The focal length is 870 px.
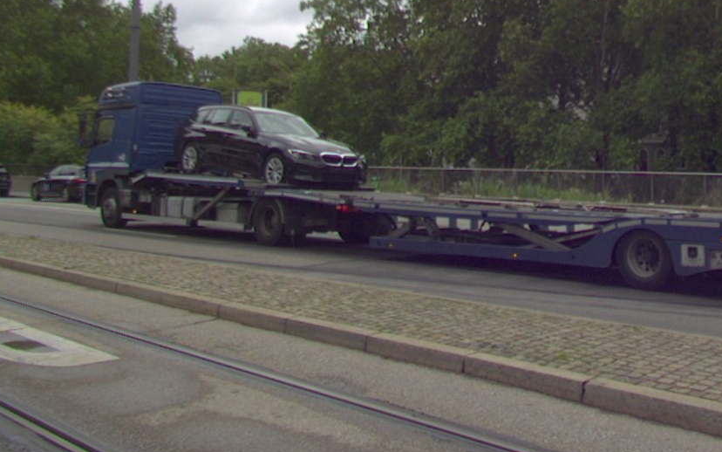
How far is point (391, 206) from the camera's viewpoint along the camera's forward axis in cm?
1324

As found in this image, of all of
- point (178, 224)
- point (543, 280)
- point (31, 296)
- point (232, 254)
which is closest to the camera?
point (31, 296)

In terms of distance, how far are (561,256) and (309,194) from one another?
18.5ft

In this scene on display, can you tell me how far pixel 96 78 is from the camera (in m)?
80.3

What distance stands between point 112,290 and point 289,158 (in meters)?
5.98

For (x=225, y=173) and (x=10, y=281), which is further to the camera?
(x=225, y=173)

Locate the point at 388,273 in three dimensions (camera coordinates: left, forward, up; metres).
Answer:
(-0.40, 11.88, -0.61)

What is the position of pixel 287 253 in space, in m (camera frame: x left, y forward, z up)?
(1.15, 14.93, -0.41)

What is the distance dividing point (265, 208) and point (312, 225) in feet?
7.69

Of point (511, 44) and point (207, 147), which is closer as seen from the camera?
point (207, 147)

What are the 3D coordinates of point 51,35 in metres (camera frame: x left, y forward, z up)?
(24.69, 75.35, 15.28)

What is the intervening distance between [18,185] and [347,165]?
4021cm

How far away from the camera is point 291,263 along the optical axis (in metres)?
13.5

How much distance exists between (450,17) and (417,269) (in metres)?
45.8

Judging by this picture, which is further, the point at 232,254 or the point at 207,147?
the point at 207,147

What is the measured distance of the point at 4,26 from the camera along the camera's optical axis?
75.6 metres

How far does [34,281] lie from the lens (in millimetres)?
11413

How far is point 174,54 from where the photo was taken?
264 ft

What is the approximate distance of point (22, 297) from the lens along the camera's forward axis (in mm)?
10193

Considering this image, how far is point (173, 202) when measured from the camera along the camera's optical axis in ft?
58.7

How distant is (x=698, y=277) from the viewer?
944 cm

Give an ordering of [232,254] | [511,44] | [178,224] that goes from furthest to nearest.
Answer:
1. [511,44]
2. [178,224]
3. [232,254]

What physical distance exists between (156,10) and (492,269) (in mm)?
73974
